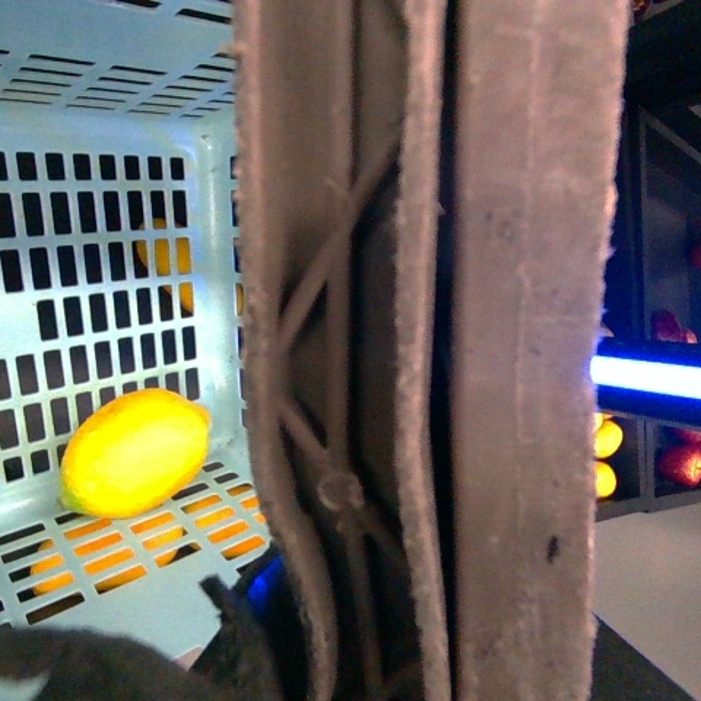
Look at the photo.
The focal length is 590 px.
Which direction of camera yaw, left or right, would take the lemon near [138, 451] farther from the middle of the image?
Options: right | left
right
With pixel x increasing to the right, is the image centre's x minus the lemon's x-coordinate negative or positive?
Options: negative | positive
positive
